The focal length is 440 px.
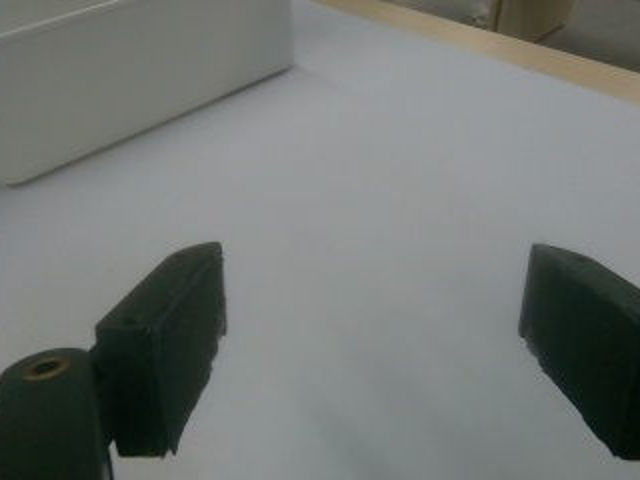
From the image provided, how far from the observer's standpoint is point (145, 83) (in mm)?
326

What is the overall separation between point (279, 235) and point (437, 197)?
0.328ft

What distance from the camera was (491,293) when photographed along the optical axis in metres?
0.215

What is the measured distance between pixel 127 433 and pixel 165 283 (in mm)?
24

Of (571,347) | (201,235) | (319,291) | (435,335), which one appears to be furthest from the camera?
(201,235)

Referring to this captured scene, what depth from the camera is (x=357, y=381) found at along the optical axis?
0.627 ft

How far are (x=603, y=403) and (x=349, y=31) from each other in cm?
45.3

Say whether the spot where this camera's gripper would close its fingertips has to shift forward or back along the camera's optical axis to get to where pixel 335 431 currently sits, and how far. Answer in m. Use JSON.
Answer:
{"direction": "forward", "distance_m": 0.065}

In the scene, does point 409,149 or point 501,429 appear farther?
point 409,149

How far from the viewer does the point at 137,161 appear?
1.064 feet

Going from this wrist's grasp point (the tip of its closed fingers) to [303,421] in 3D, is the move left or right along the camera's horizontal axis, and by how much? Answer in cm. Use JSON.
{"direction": "left", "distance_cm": 1.9}

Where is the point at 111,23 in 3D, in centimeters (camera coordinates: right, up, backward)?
(-13.9, 14.5, -29.2)

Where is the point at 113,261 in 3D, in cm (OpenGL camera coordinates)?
(-12.0, -1.2, -25.6)

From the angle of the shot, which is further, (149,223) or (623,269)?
(149,223)

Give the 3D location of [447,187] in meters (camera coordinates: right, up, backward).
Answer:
(0.080, 0.033, -0.273)

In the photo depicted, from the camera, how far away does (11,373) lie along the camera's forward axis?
6.2 centimetres

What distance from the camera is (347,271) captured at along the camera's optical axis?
23.4 cm

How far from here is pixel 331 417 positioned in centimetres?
18.1

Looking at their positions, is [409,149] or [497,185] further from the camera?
[409,149]

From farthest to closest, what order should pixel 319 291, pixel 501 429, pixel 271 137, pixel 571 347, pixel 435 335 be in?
pixel 271 137 > pixel 319 291 > pixel 435 335 > pixel 501 429 > pixel 571 347

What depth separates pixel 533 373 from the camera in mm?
185

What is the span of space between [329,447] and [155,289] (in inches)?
5.00

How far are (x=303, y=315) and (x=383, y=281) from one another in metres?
0.046

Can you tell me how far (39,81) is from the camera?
0.285 meters

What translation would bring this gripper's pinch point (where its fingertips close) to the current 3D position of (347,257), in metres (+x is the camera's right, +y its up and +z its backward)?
(0.003, -0.003, -0.129)

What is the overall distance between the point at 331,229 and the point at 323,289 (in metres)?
0.044

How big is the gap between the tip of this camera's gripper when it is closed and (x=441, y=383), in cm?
10.1
